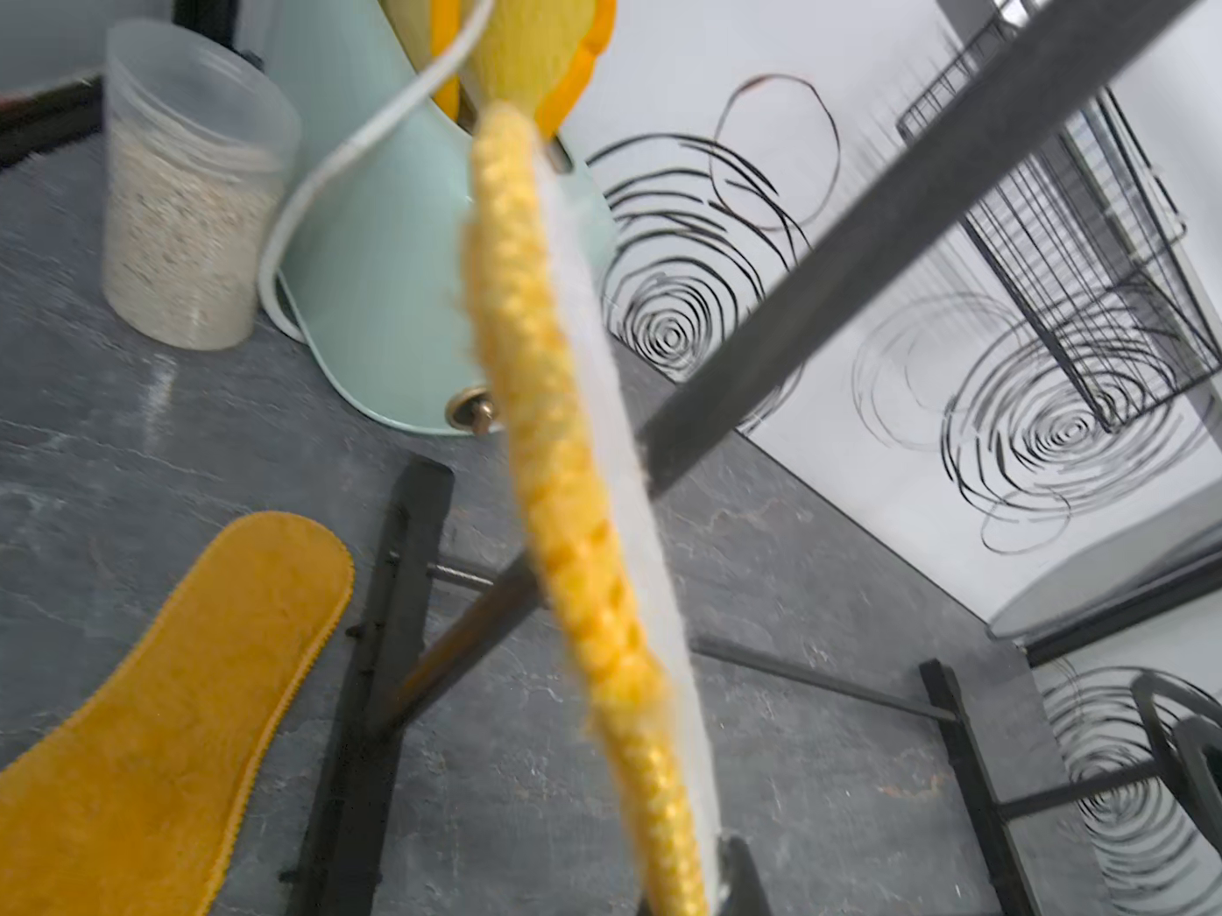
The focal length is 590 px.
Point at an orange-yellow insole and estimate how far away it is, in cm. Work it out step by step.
Location: (89, 772)
Endpoints: (44, 739), (212, 903)
Size in the image = √((212 − 44)² + (903 − 739)²) = 235 px
Actual size ≈ 8.0 cm
Distance = focal length × actual size ÷ size in the image = 590 × 8.0 ÷ 235 = 20.1 cm
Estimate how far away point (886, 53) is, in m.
0.48
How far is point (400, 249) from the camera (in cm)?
28.1
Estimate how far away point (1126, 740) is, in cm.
82.1
